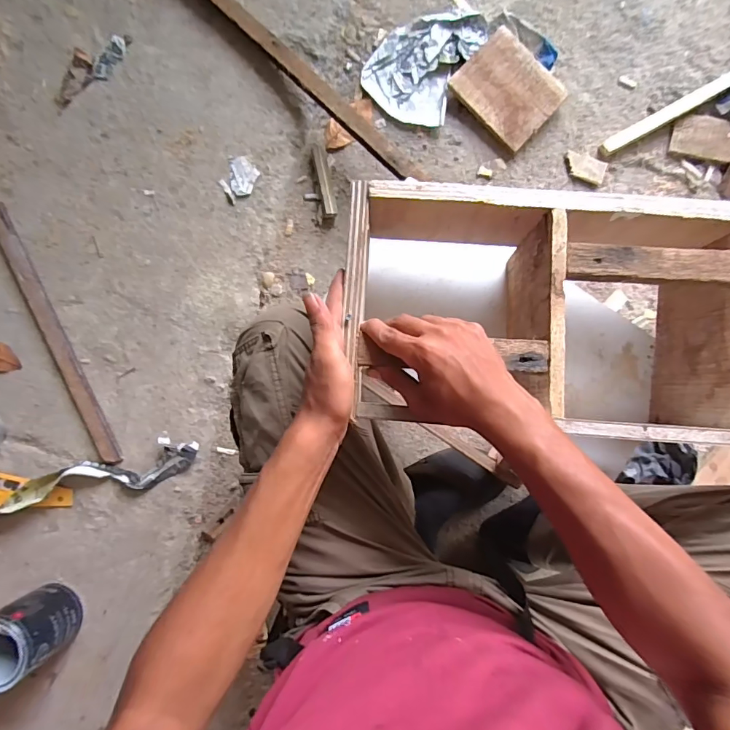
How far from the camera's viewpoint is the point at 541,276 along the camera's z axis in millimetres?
439

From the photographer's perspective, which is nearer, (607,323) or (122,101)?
(607,323)

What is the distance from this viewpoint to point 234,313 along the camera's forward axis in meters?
0.803

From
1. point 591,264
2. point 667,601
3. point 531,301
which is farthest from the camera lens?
point 531,301

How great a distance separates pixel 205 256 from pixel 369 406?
55.0cm

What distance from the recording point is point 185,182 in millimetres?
816

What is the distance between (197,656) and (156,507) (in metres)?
0.529

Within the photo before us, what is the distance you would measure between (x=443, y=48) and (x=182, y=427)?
84.4cm

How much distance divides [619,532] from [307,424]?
0.251 m

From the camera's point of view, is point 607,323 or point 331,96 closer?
point 607,323

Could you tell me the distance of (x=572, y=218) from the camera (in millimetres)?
433

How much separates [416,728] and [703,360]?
0.454 m

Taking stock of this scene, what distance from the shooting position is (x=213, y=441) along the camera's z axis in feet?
2.623

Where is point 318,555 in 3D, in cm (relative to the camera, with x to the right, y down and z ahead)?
(-5.1, 21.0, 48.0)

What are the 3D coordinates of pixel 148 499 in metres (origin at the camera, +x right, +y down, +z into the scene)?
(-0.378, 0.237, 0.774)

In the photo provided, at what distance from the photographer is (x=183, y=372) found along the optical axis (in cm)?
78.4

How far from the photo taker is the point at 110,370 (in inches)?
31.48

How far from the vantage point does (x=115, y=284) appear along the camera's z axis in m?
0.808

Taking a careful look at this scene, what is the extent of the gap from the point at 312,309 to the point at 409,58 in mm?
719

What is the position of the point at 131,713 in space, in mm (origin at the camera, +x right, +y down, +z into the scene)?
(-158, 237, 296)

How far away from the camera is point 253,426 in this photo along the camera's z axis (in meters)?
0.490

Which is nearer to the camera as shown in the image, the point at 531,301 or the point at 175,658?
the point at 175,658

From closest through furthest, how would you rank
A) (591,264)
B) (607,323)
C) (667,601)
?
(667,601), (591,264), (607,323)
